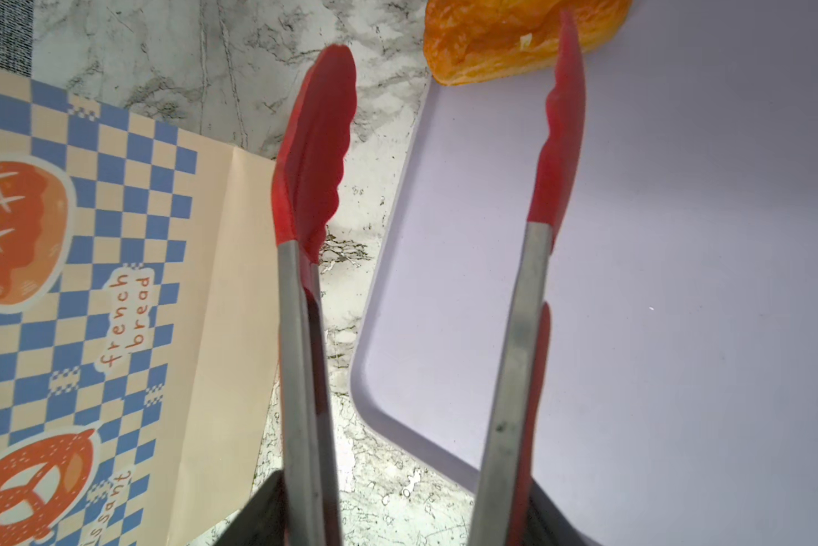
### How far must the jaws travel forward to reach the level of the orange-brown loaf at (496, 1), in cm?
17.2 cm in the pointing direction.

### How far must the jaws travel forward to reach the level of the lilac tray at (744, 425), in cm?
7.4 cm in the pointing direction.

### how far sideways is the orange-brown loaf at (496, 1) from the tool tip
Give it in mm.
It's 47 mm right.

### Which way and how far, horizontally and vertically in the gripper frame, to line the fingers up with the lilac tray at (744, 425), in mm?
You'd move 167 mm right and 53 mm down.

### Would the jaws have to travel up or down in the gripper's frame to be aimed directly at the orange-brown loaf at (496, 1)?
Go up.

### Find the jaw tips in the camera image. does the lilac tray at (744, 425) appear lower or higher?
In the camera image, the lilac tray at (744, 425) appears higher than the jaw tips.

